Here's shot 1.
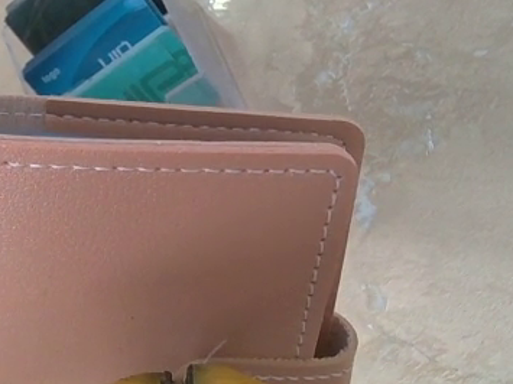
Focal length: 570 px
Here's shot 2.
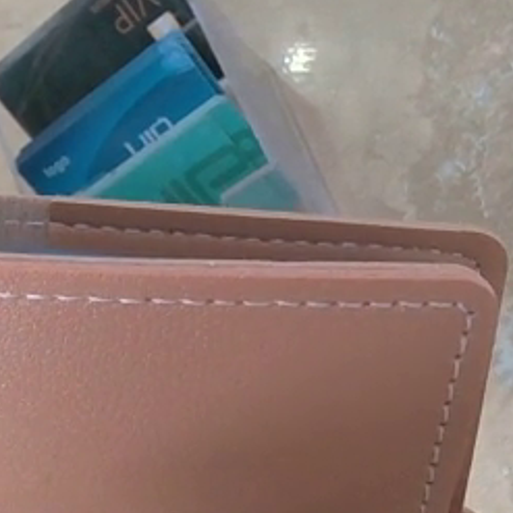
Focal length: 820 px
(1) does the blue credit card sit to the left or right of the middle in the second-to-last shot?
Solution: left
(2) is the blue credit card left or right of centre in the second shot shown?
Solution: left
